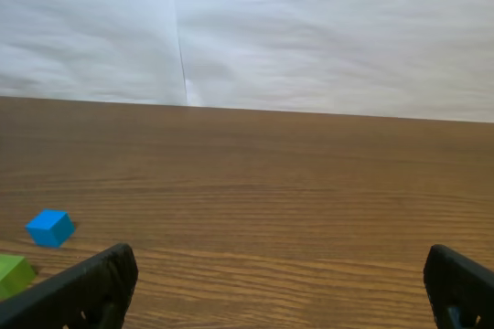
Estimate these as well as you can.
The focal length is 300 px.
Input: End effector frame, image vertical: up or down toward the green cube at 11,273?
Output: Down
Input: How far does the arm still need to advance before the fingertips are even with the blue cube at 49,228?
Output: Around 0.160 m
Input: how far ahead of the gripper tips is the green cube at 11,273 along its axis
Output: Around 0.104 m
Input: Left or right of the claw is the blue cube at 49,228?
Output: Left
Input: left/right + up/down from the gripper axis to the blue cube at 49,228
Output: 0.238 m left / 0.124 m down
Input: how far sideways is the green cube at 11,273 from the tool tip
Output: 0.232 m left
